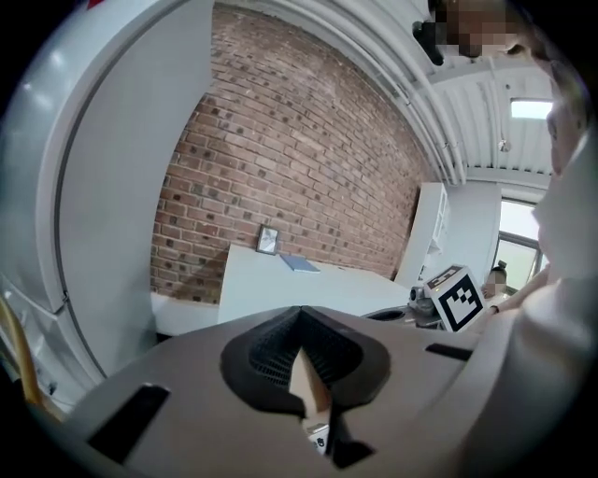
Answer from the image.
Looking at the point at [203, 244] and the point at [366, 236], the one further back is the point at [366, 236].
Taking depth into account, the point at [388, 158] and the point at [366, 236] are 742 millimeters apart.
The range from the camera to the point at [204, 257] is 657 millimeters.
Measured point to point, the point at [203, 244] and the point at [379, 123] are 1593 millimeters apart.
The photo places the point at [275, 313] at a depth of 96 millimeters.
